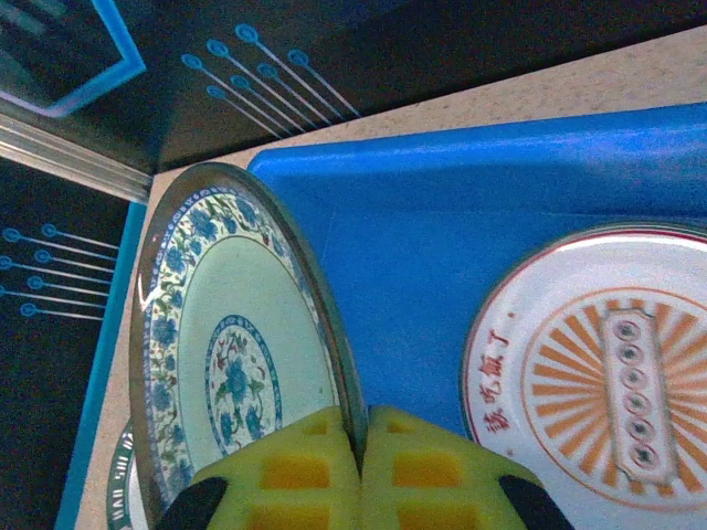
(1) How far back from the orange sunburst at pixel (619, 377) is the spot at pixel (474, 327) along the optical axis? Tell me briefly.
Solution: That's about 4.0cm.
(2) How far back from the teal-patterned plate at pixel (233, 366) is the plastic bin at pixel (442, 211) along the optical axis? Tell me briefly.
Solution: That's about 15.8cm.
(3) How far back from the spot at pixel (433, 419) is the spot at pixel (365, 347) along the optical axis? Tell me briefly.
Solution: That's about 4.6cm.
(4) How far back from the spot at pixel (666, 272) is the spot at pixel (112, 261) along the optical axis? Tell me briefly.
Solution: That's about 43.7cm.
(5) How far back from the spot at pixel (149, 493) is the spot at pixel (112, 73) along the optical axis? Tell me briefly.
Solution: That's about 22.3cm.
(6) How far are the teal-patterned plate at pixel (233, 366) and the spot at pixel (433, 419) from each other? Tell me briefly.
Solution: Just about 17.7cm.
